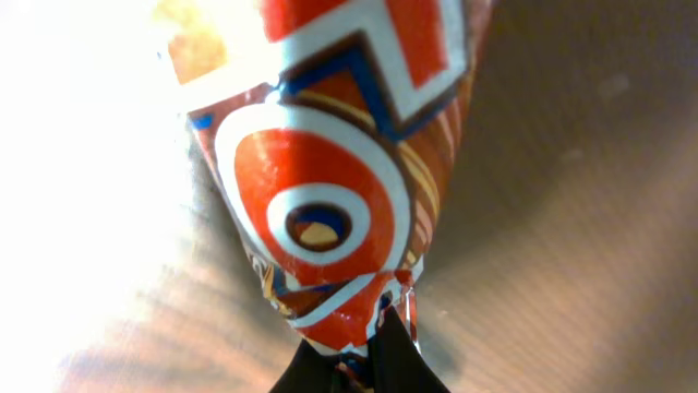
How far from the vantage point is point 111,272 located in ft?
0.255

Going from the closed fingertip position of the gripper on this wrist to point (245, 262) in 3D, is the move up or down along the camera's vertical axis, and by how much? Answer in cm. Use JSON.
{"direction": "up", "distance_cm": 1.9}

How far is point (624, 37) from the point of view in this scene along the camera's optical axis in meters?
0.077

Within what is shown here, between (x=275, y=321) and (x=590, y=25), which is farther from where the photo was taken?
(x=275, y=321)

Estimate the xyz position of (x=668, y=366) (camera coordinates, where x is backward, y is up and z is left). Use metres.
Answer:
(-0.171, -0.083, -0.157)

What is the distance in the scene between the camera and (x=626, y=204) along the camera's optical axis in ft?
0.344

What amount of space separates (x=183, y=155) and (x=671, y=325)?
0.659ft

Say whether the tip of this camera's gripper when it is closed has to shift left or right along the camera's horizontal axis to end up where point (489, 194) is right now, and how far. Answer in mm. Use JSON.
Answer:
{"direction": "right", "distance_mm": 37}

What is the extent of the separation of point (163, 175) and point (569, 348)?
6.27 inches

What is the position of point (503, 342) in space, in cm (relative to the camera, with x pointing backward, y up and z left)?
(-12.7, -5.3, -5.7)

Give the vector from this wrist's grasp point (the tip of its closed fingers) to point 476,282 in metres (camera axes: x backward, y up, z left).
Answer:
(-0.012, 0.008, -0.040)

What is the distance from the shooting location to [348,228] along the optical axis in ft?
0.182

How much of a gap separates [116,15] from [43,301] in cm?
6.4

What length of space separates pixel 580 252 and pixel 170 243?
0.118 meters

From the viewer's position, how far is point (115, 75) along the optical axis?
0.195 feet

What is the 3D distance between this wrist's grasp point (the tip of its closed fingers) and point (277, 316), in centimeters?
1.8

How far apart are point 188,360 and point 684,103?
14.7cm

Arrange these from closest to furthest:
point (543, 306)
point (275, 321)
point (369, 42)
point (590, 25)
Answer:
point (369, 42) < point (590, 25) < point (275, 321) < point (543, 306)

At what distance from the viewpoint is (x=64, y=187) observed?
66 mm

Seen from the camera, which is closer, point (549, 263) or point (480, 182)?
point (480, 182)

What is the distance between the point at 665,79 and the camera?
85 millimetres

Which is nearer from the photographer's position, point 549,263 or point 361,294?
point 361,294

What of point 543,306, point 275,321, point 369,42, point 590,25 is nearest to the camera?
point 369,42

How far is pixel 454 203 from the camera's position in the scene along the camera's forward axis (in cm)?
9.0

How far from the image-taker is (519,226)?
9.9cm

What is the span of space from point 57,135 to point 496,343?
0.457 feet

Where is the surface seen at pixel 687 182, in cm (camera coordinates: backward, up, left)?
(-10.6, 0.4, -10.3)
